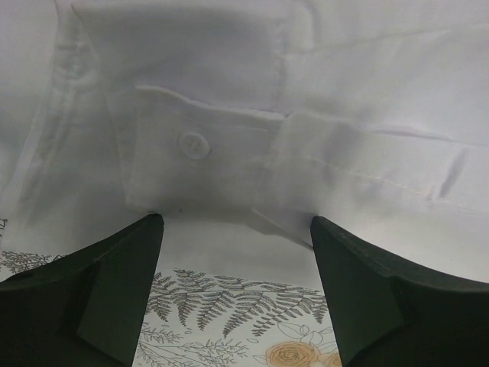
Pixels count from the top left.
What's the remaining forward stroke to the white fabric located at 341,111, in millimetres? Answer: 19
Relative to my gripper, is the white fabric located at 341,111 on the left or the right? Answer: right
